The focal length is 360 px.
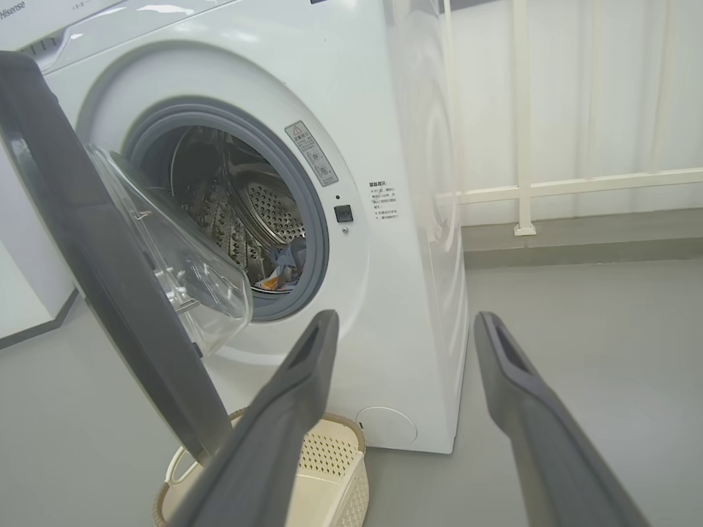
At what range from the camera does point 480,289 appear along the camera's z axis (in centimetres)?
103.8

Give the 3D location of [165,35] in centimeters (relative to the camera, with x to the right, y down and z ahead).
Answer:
(-20.8, -25.6, 41.6)

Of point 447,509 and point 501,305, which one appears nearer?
point 447,509

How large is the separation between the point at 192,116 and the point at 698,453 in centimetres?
85.8

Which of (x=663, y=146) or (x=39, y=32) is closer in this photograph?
(x=39, y=32)

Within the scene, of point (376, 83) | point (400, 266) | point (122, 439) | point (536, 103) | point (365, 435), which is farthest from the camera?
point (536, 103)

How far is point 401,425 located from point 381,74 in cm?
50.0

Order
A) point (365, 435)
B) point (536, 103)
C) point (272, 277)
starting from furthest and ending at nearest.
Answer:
1. point (536, 103)
2. point (272, 277)
3. point (365, 435)

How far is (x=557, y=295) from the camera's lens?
0.92 m

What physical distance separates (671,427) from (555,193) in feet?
2.37

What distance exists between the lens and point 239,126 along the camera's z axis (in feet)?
1.48

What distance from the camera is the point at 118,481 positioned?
2.415 feet

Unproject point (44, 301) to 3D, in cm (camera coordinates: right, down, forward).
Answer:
(-125.3, 15.4, 157.3)

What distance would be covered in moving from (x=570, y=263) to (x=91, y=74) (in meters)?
1.17

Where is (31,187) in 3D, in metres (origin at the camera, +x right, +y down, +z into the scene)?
(-0.188, -0.045, 0.225)

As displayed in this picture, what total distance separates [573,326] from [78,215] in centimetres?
90.7

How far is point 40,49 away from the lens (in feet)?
1.62

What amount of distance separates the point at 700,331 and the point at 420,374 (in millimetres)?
667

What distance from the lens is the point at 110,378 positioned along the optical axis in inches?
43.95

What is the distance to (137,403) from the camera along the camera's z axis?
96.5 cm

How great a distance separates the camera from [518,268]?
1.09 meters

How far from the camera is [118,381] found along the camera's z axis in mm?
1091

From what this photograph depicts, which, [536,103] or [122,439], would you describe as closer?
[122,439]
